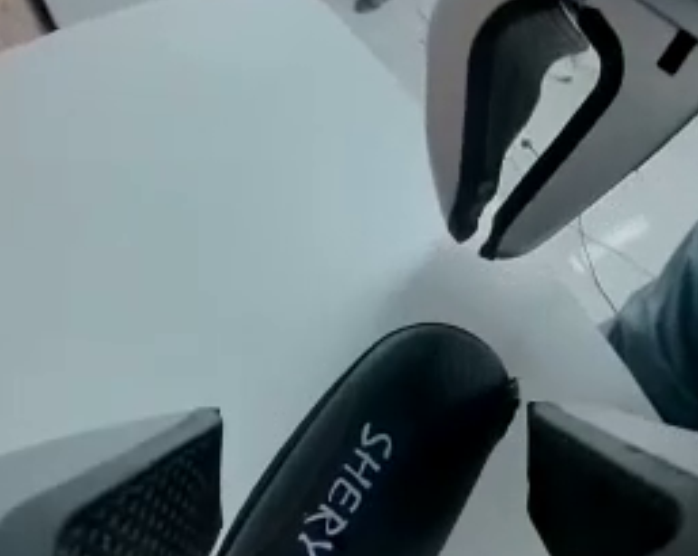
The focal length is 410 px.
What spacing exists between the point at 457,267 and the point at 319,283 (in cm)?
8.2

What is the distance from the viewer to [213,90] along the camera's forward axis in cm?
32.2

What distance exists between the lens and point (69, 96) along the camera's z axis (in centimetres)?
32.7

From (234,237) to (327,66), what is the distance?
19.3 centimetres

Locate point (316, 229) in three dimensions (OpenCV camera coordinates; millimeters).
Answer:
(-20, -30, 253)

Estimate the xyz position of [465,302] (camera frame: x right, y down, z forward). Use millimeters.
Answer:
(66, 15, 228)

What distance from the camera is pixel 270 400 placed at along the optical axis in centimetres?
20.6

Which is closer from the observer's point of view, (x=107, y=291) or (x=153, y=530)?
(x=153, y=530)

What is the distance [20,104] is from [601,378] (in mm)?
534

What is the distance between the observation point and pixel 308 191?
0.878 feet

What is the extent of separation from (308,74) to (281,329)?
23.3 cm

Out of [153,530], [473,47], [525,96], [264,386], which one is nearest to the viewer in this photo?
[153,530]

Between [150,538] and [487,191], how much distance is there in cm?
14.3

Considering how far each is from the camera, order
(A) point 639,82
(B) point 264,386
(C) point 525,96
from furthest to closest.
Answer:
(B) point 264,386 > (C) point 525,96 > (A) point 639,82

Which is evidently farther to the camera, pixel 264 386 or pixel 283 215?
pixel 283 215

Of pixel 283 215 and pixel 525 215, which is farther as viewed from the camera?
pixel 283 215

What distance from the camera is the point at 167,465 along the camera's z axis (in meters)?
0.07

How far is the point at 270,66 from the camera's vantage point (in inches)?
13.30

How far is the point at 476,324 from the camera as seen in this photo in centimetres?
22.2

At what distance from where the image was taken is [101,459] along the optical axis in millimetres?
62

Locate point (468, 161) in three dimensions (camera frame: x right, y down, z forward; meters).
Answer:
(0.044, -0.042, 0.142)

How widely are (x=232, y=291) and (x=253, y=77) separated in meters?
0.21

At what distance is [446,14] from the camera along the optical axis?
12.6cm
